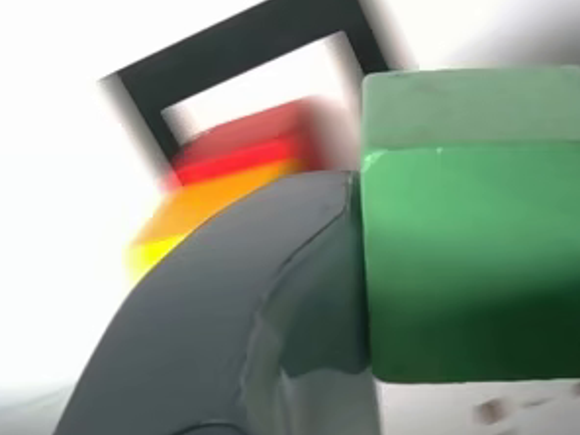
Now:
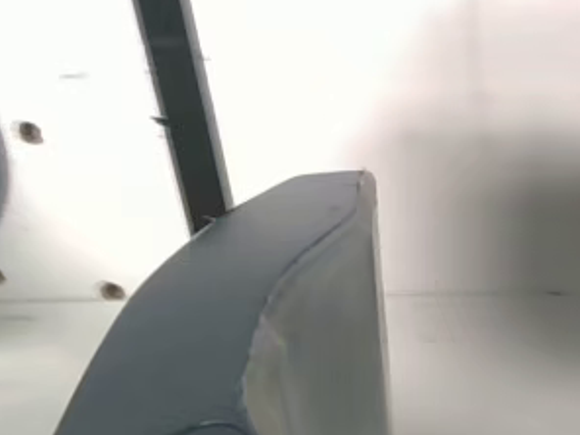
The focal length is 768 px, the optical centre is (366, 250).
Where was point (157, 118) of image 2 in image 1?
out of view
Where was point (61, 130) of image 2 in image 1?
out of view
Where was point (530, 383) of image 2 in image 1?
out of view
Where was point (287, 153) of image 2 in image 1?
out of view
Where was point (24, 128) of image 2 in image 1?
out of view
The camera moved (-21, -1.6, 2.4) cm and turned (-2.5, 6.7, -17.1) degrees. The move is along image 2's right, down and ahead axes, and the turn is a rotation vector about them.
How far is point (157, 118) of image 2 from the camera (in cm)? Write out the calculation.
In image 1: out of view, so can't triangulate
Depth: about 27.1 cm
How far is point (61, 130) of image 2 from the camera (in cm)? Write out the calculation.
In image 1: out of view, so can't triangulate
Depth: about 27.8 cm
